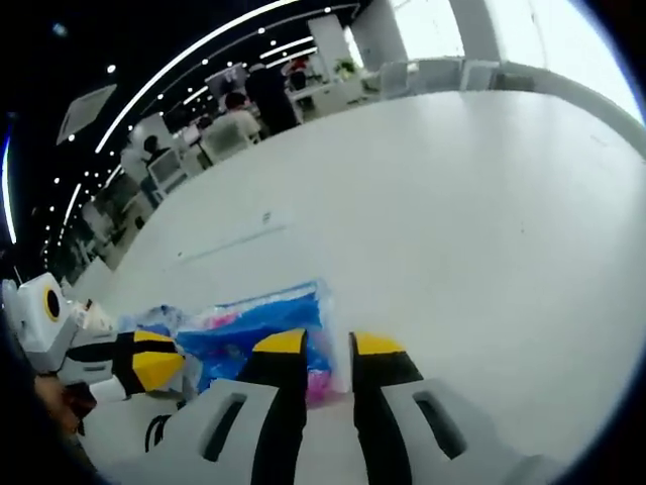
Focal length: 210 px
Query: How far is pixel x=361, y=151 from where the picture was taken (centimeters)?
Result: About 37.0 cm
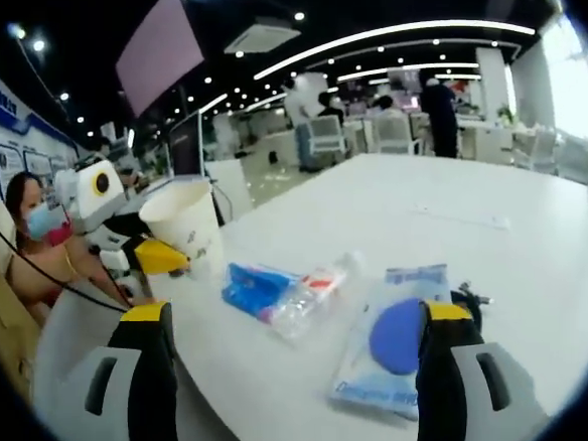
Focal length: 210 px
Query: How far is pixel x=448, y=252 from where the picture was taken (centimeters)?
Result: About 32.3 cm
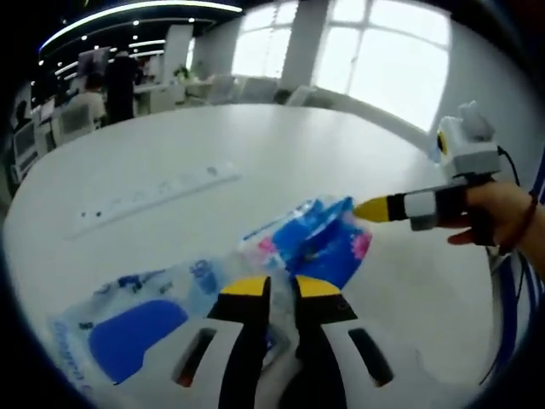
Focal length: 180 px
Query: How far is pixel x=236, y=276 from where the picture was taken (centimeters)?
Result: About 15.0 cm
